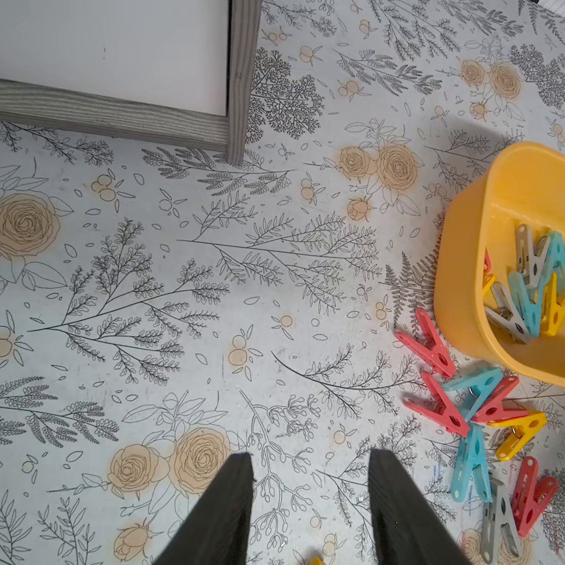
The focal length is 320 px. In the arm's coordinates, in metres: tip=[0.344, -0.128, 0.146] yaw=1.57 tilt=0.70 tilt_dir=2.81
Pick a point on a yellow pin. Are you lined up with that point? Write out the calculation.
Yellow pin: at (525, 426)
Spot straight below the gripper: (253, 395)
Error right in the image: about 0.225 m
Error up in the image: about -0.031 m
Image right, in the arm's axes = (cos(yaw), sin(yaw)) = (cos(1.57), sin(1.57)) = (0.001, 1.000)
Image up, in the arm's axes = (-sin(yaw), cos(yaw)) = (-1.000, 0.001)
Move = error right * image right + error up * image up = 0.225 * (0.001, 1.000) + (-0.031) * (-1.000, 0.001) = (0.031, 0.225) m
Target = tip + move = (0.344, -0.128) + (0.031, 0.225) = (0.375, 0.097) m
Length of the move = sqrt(0.031^2 + 0.225^2) = 0.227 m
Lined up (within 0.02 m)? 0.227 >= 0.02, so no
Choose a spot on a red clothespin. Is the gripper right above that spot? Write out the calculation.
Red clothespin: at (531, 499)
Spot straight below the gripper: (253, 395)
Error right in the image: about 0.228 m
Error up in the image: about -0.084 m
Image right, in the arm's axes = (cos(yaw), sin(yaw)) = (cos(1.57), sin(1.57)) = (0.001, 1.000)
Image up, in the arm's axes = (-sin(yaw), cos(yaw)) = (-1.000, 0.001)
Move = error right * image right + error up * image up = 0.228 * (0.001, 1.000) + (-0.084) * (-1.000, 0.001) = (0.084, 0.228) m
Target = tip + move = (0.344, -0.128) + (0.084, 0.228) = (0.428, 0.100) m
Length of the move = sqrt(0.084^2 + 0.228^2) = 0.243 m
Lined up (within 0.02 m)? 0.243 >= 0.02, so no
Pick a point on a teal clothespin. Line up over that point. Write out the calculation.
Teal clothespin: at (472, 464)
Spot straight below the gripper: (253, 395)
Error right in the image: about 0.169 m
Error up in the image: about -0.053 m
Image right, in the arm's axes = (cos(yaw), sin(yaw)) = (cos(1.57), sin(1.57)) = (0.001, 1.000)
Image up, in the arm's axes = (-sin(yaw), cos(yaw)) = (-1.000, 0.001)
Move = error right * image right + error up * image up = 0.169 * (0.001, 1.000) + (-0.053) * (-1.000, 0.001) = (0.053, 0.169) m
Target = tip + move = (0.344, -0.128) + (0.053, 0.169) = (0.397, 0.041) m
Length of the move = sqrt(0.053^2 + 0.169^2) = 0.177 m
Lined up before the move (within 0.02 m)? 0.177 >= 0.02, so no
